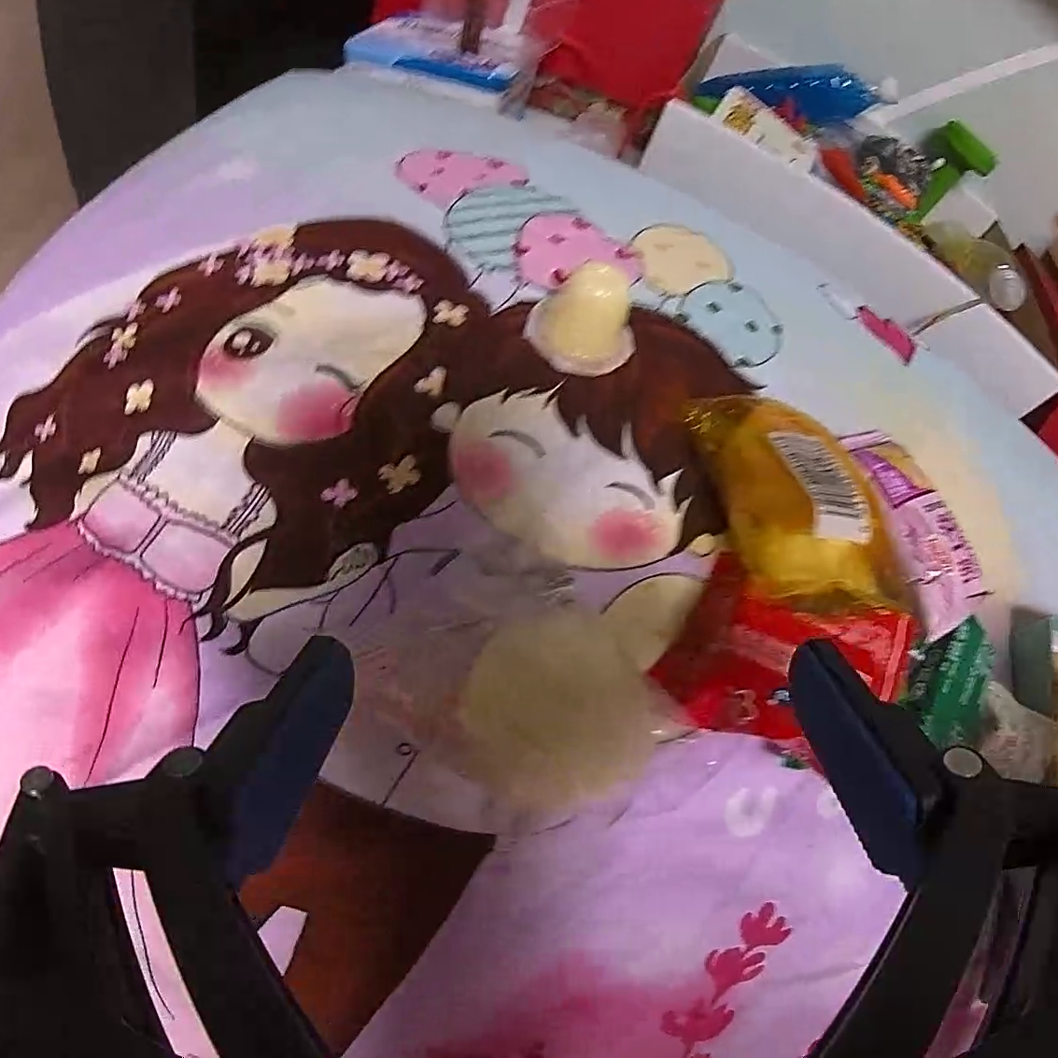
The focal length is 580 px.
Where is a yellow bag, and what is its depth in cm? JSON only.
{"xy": [794, 487], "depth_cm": 17.8}
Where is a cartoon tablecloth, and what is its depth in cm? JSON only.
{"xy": [102, 591], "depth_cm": 14.2}
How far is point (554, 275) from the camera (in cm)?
25.9
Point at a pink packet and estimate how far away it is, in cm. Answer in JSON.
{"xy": [933, 535], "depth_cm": 21.2}
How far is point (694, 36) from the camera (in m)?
0.362
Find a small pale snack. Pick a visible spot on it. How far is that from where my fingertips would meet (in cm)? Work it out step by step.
Where the fingertips would meet: pixel (566, 636), depth ≈ 13.1 cm
Small pale snack: pixel (585, 316), depth ≈ 22.8 cm
Forward = object depth − fingertip depth = 22.8 − 13.1 = 9.7 cm
Right of the fingertips ≈ 0.7 cm
Down from the fingertips ≈ -10.4 cm
Straight-line distance = √(forward² + right² + down²) = √(9.7² + 0.7² + (-10.4)²) = 14.2 cm
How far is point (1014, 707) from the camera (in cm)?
20.4
